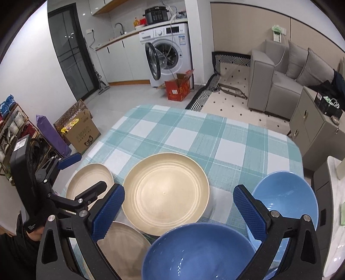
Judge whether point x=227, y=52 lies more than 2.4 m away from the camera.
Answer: No.
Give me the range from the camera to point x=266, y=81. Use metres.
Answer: About 0.83 m.
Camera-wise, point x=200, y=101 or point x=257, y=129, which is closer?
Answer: Point x=257, y=129.
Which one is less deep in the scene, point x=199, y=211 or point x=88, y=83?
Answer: Point x=199, y=211.
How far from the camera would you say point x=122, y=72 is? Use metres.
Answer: About 1.82 m.
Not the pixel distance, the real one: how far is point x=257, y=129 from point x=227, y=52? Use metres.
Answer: About 1.62 m.
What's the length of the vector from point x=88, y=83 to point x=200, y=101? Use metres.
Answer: About 2.10 m.
